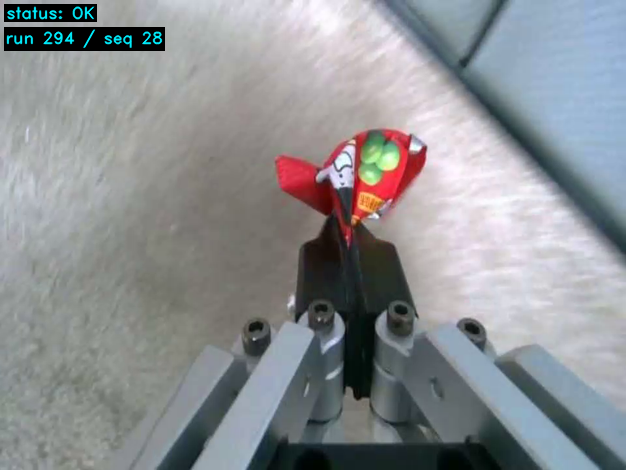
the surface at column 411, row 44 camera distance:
29.6 centimeters
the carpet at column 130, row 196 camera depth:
21.2 centimeters
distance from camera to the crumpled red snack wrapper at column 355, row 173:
13.7 centimeters
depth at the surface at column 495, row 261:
24.1 centimeters
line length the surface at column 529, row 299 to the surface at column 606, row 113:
10.9 centimeters
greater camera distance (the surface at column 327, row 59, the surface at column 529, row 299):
The surface at column 327, row 59
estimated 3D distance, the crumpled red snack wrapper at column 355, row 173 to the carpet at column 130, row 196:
16.0 centimeters
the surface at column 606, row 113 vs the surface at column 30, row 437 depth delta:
5.6 centimeters
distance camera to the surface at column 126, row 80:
23.3 centimeters
